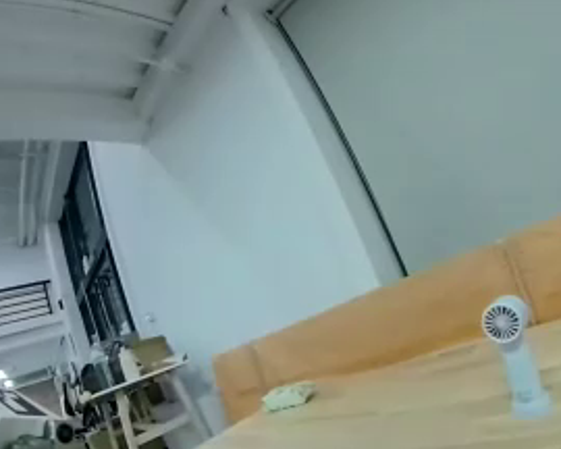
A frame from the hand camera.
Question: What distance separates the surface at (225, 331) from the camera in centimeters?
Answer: 174 centimeters

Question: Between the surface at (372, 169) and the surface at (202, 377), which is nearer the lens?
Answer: The surface at (372, 169)

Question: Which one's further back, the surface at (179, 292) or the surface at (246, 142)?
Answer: The surface at (179, 292)

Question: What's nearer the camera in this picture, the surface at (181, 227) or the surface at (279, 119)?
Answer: The surface at (279, 119)

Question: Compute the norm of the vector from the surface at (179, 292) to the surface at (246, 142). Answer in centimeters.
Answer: 110 centimeters

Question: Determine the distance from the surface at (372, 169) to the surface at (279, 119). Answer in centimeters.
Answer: 46 centimeters

